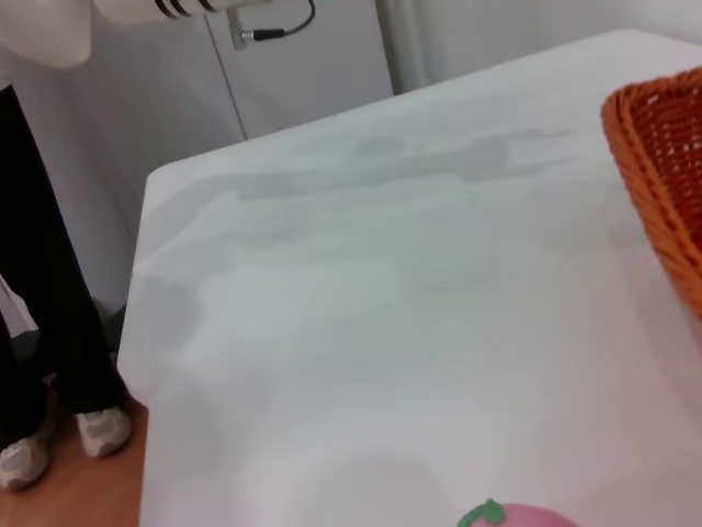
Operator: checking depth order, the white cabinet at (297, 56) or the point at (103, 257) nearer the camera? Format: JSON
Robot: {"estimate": "white cabinet at (297, 56)"}
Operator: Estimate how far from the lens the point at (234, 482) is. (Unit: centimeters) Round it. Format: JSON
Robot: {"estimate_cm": 36}
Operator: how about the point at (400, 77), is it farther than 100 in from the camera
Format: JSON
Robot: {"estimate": false}
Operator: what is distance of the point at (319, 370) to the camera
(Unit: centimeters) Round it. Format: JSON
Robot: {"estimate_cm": 42}
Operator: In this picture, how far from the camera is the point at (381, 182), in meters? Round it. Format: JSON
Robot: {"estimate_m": 0.64}
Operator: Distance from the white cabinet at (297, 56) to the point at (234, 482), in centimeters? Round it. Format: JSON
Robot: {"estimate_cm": 138}
